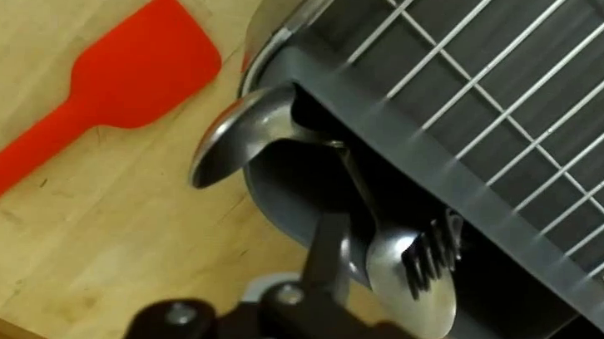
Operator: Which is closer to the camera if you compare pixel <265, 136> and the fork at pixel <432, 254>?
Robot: pixel <265, 136>
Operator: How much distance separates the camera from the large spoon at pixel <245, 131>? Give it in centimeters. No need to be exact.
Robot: 19 cm
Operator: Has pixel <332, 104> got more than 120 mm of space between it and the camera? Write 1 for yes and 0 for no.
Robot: 1
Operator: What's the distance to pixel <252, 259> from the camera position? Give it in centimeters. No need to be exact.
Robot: 46 cm
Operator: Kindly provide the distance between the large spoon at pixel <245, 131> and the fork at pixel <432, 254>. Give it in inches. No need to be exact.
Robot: 4 in
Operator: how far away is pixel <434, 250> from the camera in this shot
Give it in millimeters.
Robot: 259 mm
